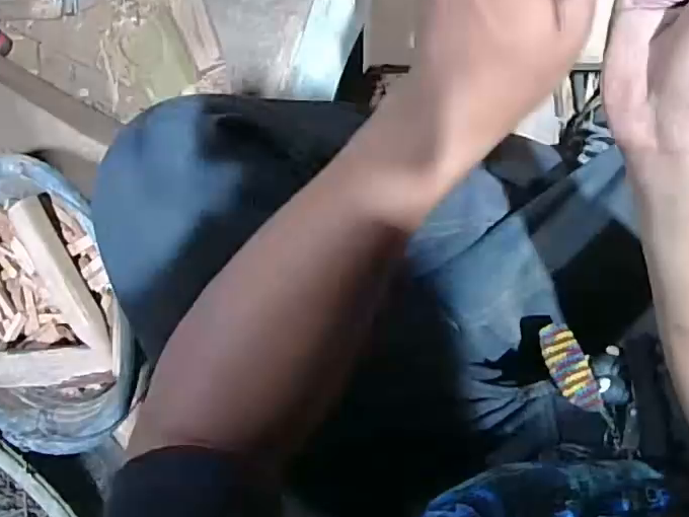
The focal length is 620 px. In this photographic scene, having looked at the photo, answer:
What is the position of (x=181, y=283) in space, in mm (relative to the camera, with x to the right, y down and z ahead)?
(-87, 16, 325)

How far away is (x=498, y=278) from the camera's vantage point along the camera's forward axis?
0.503 meters

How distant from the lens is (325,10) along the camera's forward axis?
658mm

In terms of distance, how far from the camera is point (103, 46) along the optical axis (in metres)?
0.738

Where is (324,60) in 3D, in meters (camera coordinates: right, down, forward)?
(-0.026, -0.214, 0.661)

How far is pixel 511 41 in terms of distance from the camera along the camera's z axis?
23.1 cm

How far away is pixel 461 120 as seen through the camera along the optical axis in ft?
0.849

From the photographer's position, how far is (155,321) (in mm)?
341

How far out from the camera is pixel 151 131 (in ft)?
1.090

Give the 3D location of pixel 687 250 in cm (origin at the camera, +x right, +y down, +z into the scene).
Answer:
(15.9, 0.1, 26.0)

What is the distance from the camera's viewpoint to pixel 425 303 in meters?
0.476

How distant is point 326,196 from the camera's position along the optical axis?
0.288m
